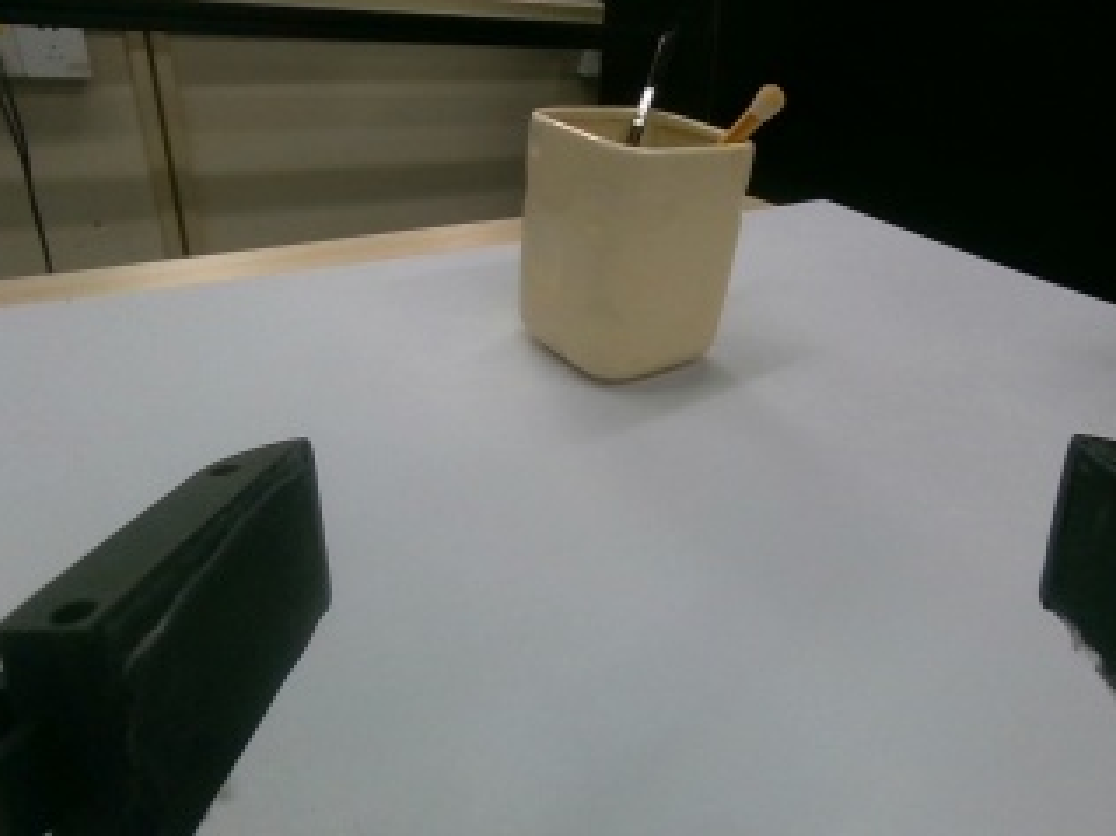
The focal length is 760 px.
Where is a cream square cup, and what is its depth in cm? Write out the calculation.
Pixel: (634, 208)
Opposite edges: (622, 380), (640, 140)
Span in the image = √((640 - 622)² + (380 - 140)²) = 241 px
True span ≈ 10.8 cm
Depth = focal length · true span / span in the image = 760 · 10.8 / 241 = 34.1 cm
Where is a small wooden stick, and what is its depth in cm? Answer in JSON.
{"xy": [767, 103], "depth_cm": 33.3}
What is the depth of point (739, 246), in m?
0.569
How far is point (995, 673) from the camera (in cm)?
23.5
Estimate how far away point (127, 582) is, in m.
0.059
